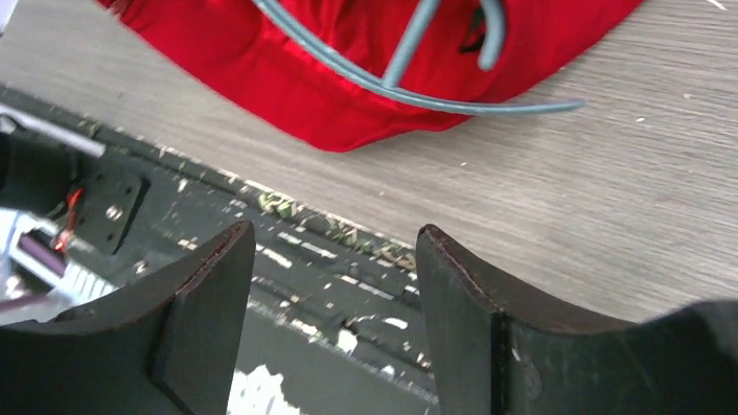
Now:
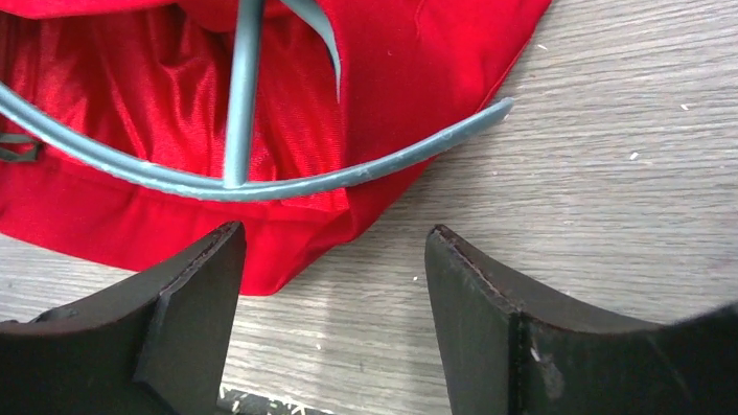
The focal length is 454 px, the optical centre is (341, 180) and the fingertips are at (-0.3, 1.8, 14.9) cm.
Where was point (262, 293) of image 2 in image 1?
[338, 150]
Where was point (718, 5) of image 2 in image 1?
out of view
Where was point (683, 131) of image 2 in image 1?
[678, 111]
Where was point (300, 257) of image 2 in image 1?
[377, 132]
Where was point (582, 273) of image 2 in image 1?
[577, 186]
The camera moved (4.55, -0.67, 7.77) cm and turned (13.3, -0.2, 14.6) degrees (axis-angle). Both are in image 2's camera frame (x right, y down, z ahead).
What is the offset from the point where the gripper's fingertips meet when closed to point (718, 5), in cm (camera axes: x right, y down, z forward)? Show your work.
Same point in image 1: out of view, so can't triangulate
Estimated depth ≈ 16.2 cm
Right of the camera ≈ 13.7 cm
Down from the camera ≈ -6.3 cm
From the fingertips = (right, down, depth) - fingertips = (13.7, -6.3, 16.2) - (-0.3, 1.8, 14.9) = (14.0, -8.1, 1.3) cm
Between the fingers? no
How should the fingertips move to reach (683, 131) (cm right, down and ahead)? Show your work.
Same point in image 1: (678, 111)
Lens distortion: small, but there's too little parallax to triangulate reliably
Estimated depth ≈ 15.6 cm
Right of the camera = (x - centre x) × depth / focal length = (683 - 341) × 15.6 / 454 = 11.8 cm
Down from the camera = (y - centre y) × depth / focal length = (131 - 180) × 15.6 / 454 = -1.7 cm
From the fingertips = (right, down, depth) - fingertips = (11.8, -1.7, 15.6) - (-0.3, 1.8, 14.9) = (12.1, -3.5, 0.7) cm
Between the fingers? no
